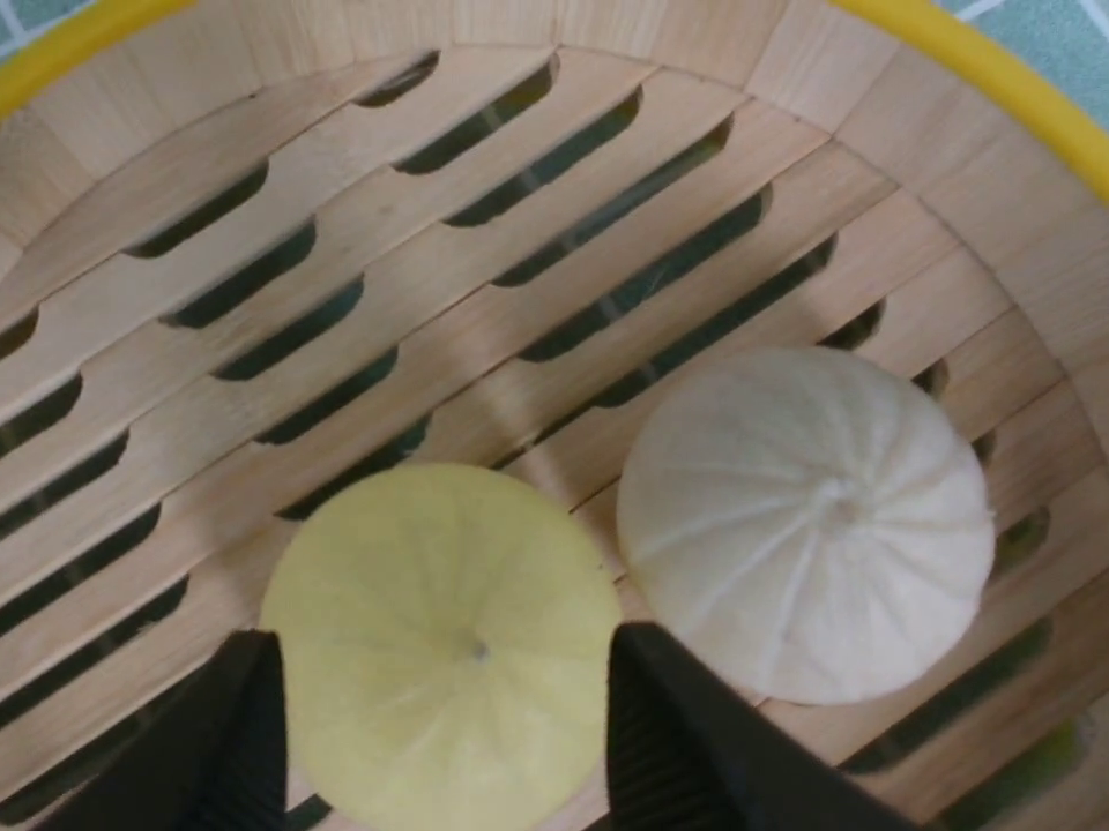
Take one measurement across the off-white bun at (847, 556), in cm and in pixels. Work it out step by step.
Actual size: about 5.1 cm
Opposite edges: (671, 396), (949, 649)
Size in pixels = sqrt((949 - 671)^2 + (649 - 396)^2) = 376 px
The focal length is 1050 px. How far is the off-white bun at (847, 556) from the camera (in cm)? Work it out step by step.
Depth = focal length * actual size / size in pixels = 1050 * 5.1 / 376 = 14.2 cm
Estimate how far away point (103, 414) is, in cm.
18.7
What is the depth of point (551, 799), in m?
0.143
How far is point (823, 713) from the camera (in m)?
0.171
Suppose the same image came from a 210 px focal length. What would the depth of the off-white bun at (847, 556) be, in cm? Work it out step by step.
Depth = focal length * actual size / size in pixels = 210 * 5.1 / 376 = 2.8 cm
